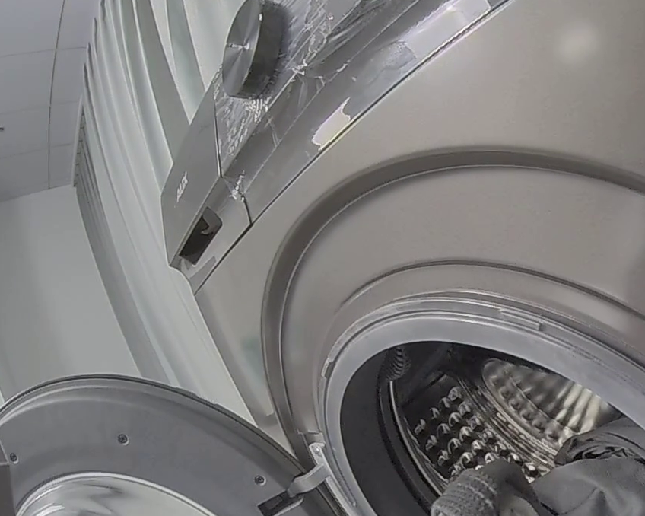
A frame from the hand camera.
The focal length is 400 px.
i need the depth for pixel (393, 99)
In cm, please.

16.6 cm

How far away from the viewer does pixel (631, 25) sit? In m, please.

0.085 m

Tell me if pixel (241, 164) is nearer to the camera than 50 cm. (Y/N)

Y

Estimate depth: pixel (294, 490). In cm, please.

34.3 cm

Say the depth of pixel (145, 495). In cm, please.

33.6 cm

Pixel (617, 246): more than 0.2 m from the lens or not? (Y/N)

N

